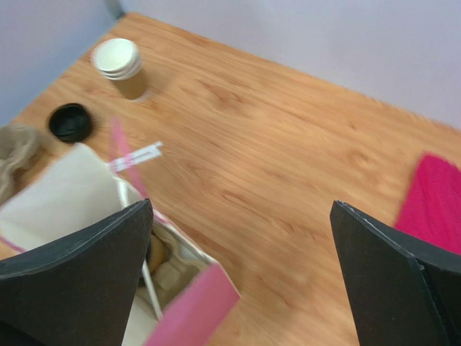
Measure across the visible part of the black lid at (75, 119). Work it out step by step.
Real size ~ 8.5 cm
Opposite edges: (54, 134), (87, 112)
Size in pixels = sqrt((87 - 54)**2 + (134 - 112)**2) = 40 px
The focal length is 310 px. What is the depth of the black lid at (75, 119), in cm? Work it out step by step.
Distance from the camera = focal length * real size / size in pixels = 310 * 8.5 / 40 = 65.9 cm
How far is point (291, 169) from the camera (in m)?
0.605
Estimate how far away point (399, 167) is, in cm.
58.5
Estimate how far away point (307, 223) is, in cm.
55.4
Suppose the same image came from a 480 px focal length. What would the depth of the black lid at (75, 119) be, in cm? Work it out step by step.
Distance from the camera = focal length * real size / size in pixels = 480 * 8.5 / 40 = 102.0 cm
